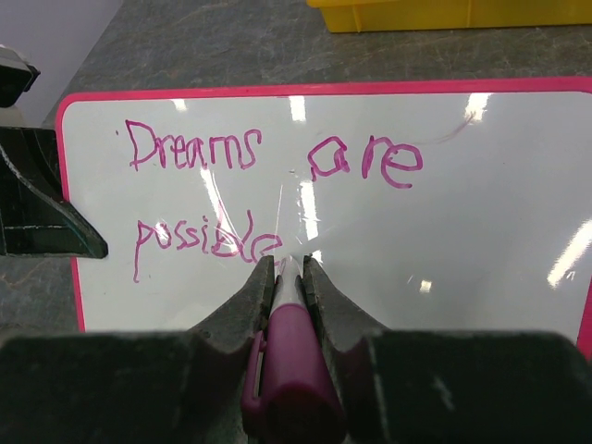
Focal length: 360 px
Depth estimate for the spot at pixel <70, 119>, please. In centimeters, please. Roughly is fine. That's 27 cm.
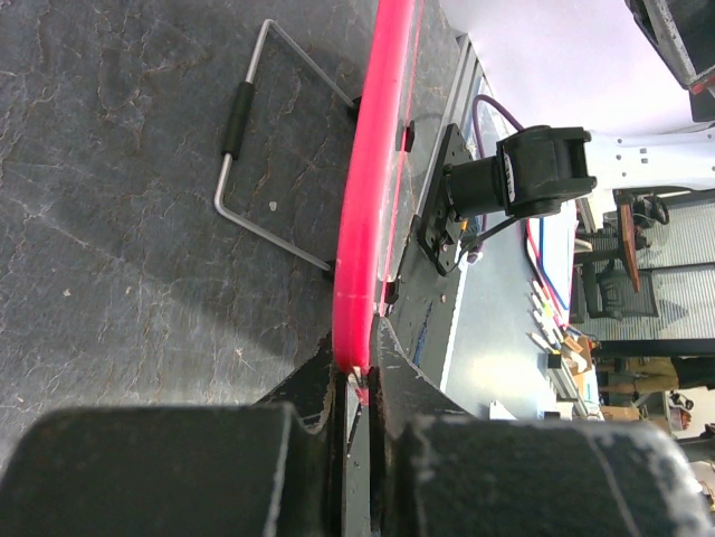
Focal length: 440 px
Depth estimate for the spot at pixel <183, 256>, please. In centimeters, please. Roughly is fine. That's 23 cm.
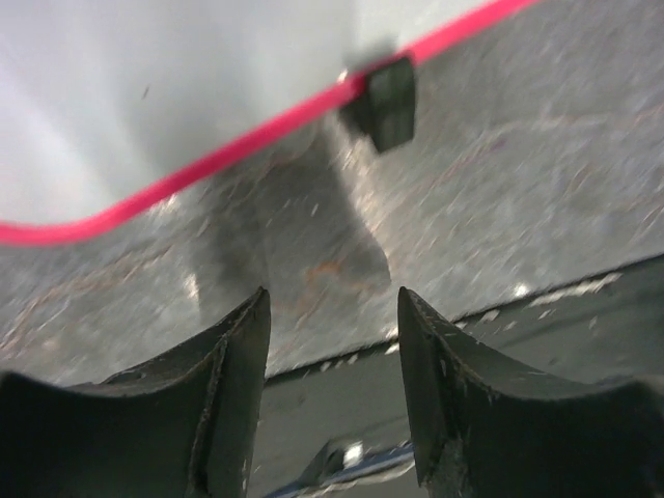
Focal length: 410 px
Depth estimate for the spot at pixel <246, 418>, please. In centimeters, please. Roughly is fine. That's 11 cm.
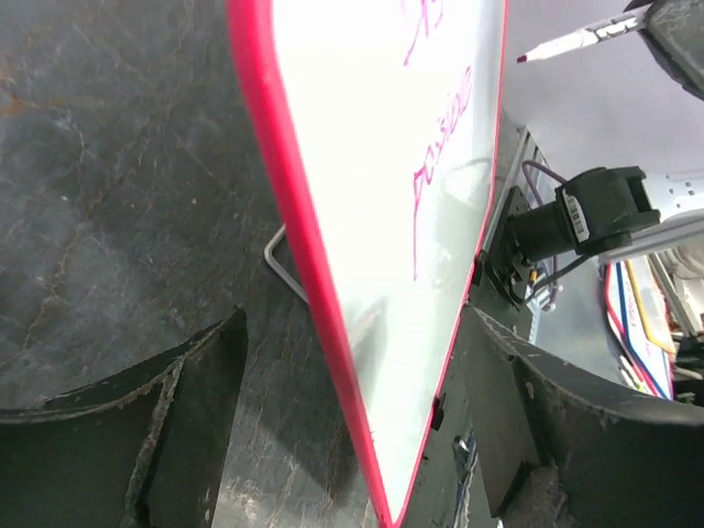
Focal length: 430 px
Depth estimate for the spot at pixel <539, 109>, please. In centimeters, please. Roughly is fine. That's 72 cm.
